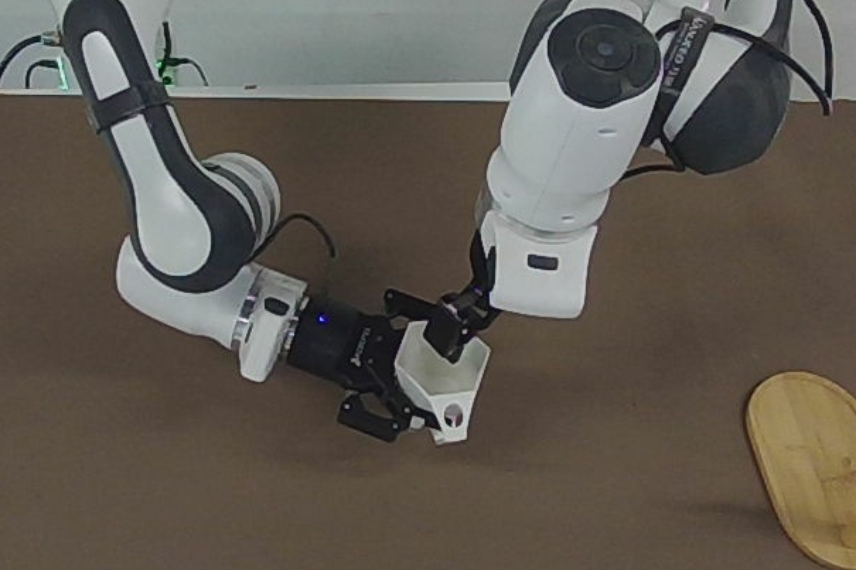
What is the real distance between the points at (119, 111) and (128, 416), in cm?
38.7
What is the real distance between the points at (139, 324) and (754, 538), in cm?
70.4
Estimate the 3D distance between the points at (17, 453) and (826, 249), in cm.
98.8
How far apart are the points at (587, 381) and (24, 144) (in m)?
0.797
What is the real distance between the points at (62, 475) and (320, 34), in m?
1.281
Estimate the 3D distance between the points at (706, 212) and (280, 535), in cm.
67.7
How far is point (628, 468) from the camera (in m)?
0.926
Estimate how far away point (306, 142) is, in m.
1.197
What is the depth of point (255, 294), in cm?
80.3
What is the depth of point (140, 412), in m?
0.953
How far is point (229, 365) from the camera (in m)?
0.989
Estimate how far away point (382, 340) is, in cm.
83.0
